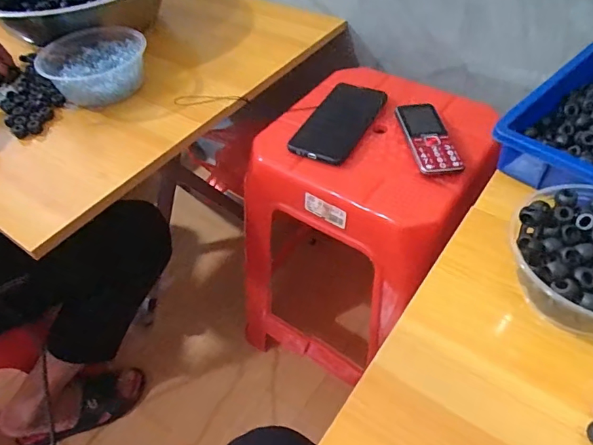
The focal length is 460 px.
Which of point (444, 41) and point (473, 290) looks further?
point (444, 41)

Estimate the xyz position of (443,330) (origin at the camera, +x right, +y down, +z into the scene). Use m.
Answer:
(0.122, 0.089, 0.381)

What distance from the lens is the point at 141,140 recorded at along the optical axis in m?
0.606

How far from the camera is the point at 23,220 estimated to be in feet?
1.917

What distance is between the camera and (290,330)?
94.2cm

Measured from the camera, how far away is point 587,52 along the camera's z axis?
0.551 meters

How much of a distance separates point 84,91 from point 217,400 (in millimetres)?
600

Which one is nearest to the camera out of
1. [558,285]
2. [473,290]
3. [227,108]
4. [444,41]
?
[558,285]

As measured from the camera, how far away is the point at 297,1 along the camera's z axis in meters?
0.822

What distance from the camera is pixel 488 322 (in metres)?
0.385

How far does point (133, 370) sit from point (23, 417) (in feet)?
0.630

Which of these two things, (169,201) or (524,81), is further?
(169,201)

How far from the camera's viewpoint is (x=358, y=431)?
1.088ft

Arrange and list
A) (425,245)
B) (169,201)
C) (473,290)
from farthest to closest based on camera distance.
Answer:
(169,201) → (425,245) → (473,290)

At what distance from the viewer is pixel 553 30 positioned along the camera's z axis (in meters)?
0.594

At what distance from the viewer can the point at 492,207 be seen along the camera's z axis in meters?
0.466

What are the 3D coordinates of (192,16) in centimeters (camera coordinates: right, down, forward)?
(-18.4, -36.5, 81.6)

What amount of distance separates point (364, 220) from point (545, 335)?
0.763 feet

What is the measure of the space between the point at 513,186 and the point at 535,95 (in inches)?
4.21

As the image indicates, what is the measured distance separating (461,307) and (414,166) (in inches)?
8.75

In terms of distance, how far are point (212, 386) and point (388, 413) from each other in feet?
2.108

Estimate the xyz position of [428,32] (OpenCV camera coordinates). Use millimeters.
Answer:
(200, -289, 699)

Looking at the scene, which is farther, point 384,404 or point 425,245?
point 425,245
